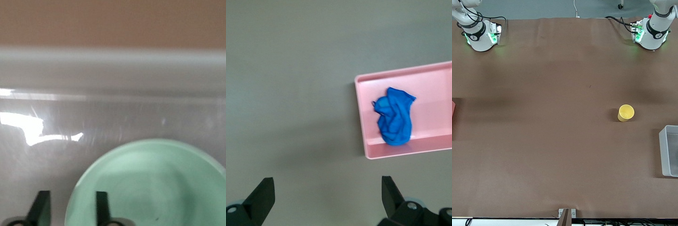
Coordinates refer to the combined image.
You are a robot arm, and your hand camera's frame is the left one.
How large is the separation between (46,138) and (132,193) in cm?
8.7

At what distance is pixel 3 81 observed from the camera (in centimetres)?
21.4

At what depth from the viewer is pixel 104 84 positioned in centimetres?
22.1

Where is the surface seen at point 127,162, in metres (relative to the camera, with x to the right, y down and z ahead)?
(0.012, 0.042, 0.224)

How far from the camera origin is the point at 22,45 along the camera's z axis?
21.9cm

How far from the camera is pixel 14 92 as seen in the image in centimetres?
21.5

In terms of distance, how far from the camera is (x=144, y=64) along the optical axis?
8.86 inches

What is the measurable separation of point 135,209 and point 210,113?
0.10 meters

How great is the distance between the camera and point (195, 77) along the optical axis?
0.23m

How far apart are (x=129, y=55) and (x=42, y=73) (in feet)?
0.25

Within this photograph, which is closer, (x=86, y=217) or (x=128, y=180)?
(x=86, y=217)

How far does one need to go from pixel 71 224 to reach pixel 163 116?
11.4 cm

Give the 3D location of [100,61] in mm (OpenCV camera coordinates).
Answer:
(-11, -44, 223)

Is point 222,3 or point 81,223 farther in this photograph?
point 222,3

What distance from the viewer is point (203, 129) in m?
0.23

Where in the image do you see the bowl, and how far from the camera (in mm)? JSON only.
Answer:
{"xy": [166, 202], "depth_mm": 227}

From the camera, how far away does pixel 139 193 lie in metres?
0.23

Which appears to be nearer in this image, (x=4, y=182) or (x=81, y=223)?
(x=81, y=223)
